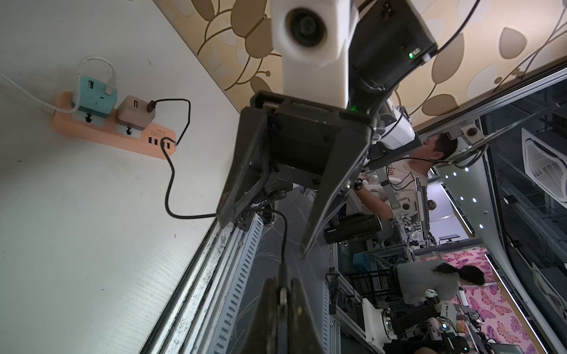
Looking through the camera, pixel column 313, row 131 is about 15.5 cm away.
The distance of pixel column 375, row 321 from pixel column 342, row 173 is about 92.3 cm.
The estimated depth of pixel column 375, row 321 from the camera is 79.2 cm.
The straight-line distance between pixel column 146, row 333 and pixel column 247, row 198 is 28.3 cm.
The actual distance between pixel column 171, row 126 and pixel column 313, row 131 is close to 39.1 cm.
